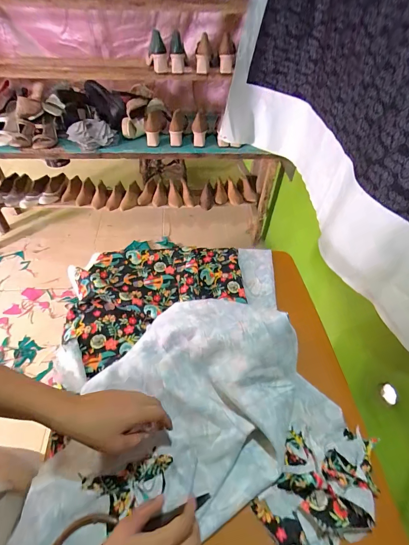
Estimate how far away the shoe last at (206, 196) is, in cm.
164.2
